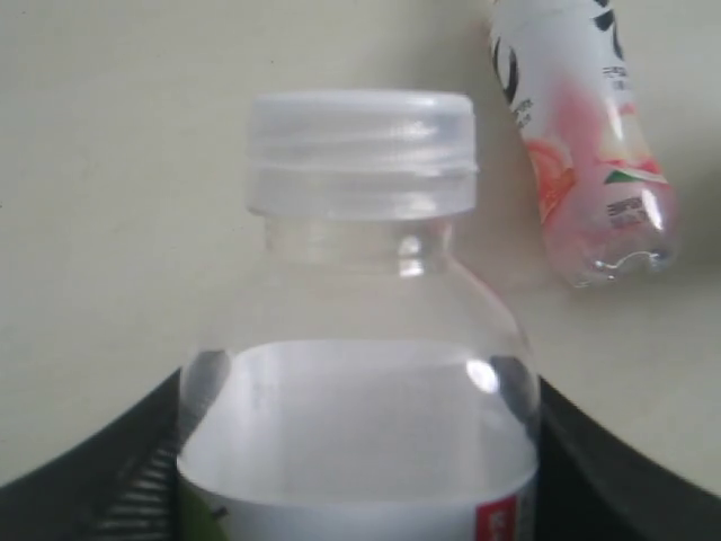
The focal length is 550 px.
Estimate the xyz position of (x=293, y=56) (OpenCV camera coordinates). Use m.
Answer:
(-0.041, -0.118, 0.349)

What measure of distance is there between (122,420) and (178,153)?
278 millimetres

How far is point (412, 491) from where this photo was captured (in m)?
0.076

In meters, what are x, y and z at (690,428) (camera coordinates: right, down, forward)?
(0.189, 0.105, 0.320)

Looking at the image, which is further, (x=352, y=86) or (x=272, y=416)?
(x=352, y=86)

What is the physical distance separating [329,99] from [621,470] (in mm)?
66

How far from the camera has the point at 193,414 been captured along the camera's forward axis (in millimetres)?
88

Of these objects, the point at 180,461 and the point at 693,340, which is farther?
the point at 693,340

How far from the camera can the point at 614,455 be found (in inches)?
3.15

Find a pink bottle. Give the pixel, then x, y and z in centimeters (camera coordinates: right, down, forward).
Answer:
[586, 148], at (11.3, -4.8, 27.7)

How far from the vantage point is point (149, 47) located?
351 millimetres

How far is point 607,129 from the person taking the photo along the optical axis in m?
0.276

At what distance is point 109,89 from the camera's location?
0.347m

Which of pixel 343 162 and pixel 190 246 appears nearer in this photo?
pixel 343 162

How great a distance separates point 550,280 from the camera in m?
0.331

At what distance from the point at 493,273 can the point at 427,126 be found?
26.1 centimetres

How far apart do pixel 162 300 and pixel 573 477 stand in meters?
0.291

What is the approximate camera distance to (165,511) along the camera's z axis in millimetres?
83
